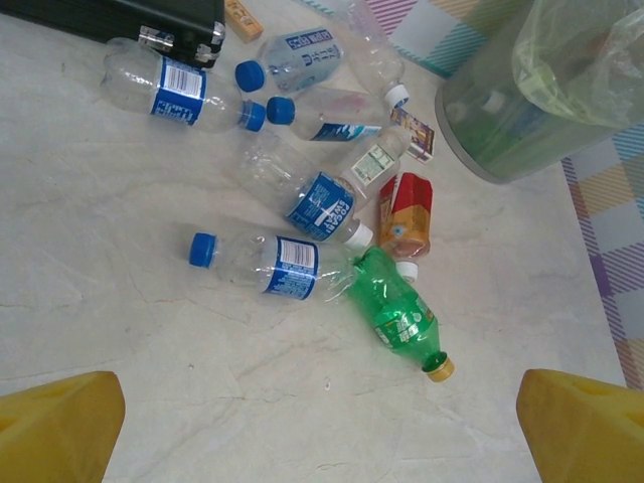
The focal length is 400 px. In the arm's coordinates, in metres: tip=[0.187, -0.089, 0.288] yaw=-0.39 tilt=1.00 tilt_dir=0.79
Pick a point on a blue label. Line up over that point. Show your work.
Blue label: pixel (294, 277)
Spot straight below the gripper: (141, 418)
Error right in the image ≈ 0.102 m
Error up in the image ≈ 0.118 m
Image right, in the arm's axes = (cos(yaw), sin(yaw)) = (cos(-0.39), sin(-0.39)) = (0.925, -0.380)
Image up, in the arm's axes = (-sin(yaw), cos(yaw)) = (0.380, 0.925)
Move = error right × image right + error up × image up = 0.102 × (0.925, -0.380) + 0.118 × (0.380, 0.925) = (0.139, 0.070) m
New position = tip + move = (0.187, -0.089) + (0.139, 0.070) = (0.326, -0.019) m
Length of the move = √(0.139² + 0.070²) = 0.156 m
Lined up before the move (within 0.02 m)? 0.156 ≥ 0.02, so no
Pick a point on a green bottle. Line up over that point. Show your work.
Green bottle: pixel (396, 312)
Spot straight below the gripper: (141, 418)
Error right in the image ≈ 0.219 m
Error up in the image ≈ 0.099 m
Image right, in the arm's axes = (cos(yaw), sin(yaw)) = (cos(-0.39), sin(-0.39)) = (0.925, -0.380)
Image up, in the arm's axes = (-sin(yaw), cos(yaw)) = (0.380, 0.925)
Move = error right × image right + error up × image up = 0.219 × (0.925, -0.380) + 0.099 × (0.380, 0.925) = (0.240, 0.008) m
New position = tip + move = (0.187, -0.089) + (0.240, 0.008) = (0.427, -0.081) m
Length of the move = √(0.240² + 0.008²) = 0.240 m
Lined up before the move (within 0.02 m)? 0.240 ≥ 0.02, so no
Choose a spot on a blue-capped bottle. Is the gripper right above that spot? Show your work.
Blue-capped bottle: pixel (146, 83)
Spot straight below the gripper: (141, 418)
Error right in the image ≈ -0.051 m
Error up in the image ≈ 0.275 m
Image right, in the arm's axes = (cos(yaw), sin(yaw)) = (cos(-0.39), sin(-0.39)) = (0.925, -0.380)
Image up, in the arm's axes = (-sin(yaw), cos(yaw)) = (0.380, 0.925)
Move = error right × image right + error up × image up = -0.051 × (0.925, -0.380) + 0.275 × (0.380, 0.925) = (0.057, 0.274) m
New position = tip + move = (0.187, -0.089) + (0.057, 0.274) = (0.244, 0.185) m
Length of the move = √(0.057² + 0.274²) = 0.280 m
Lined up (within 0.02 m)? 0.280 ≥ 0.02, so no
